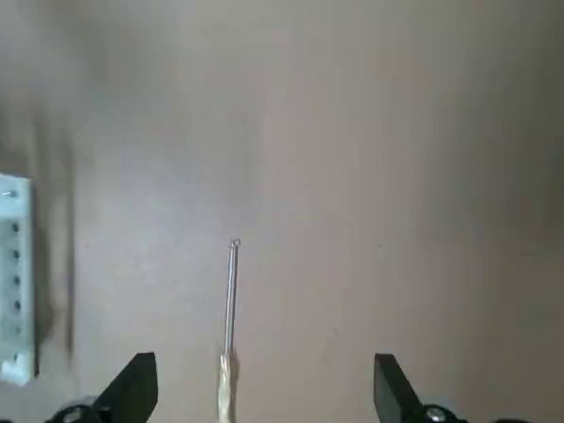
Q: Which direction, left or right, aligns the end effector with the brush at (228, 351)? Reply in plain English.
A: In the photo, the brush at (228, 351) is found to the left of the gripper.
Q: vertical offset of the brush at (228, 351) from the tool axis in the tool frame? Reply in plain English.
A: For the arm to point straight at the brush at (228, 351), its up/down shift in the tool frame is 7.6cm down.
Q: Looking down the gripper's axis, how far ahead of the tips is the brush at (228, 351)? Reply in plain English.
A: Measured along the approach axis, the fingertips are short of the brush at (228, 351) by 16.8cm.
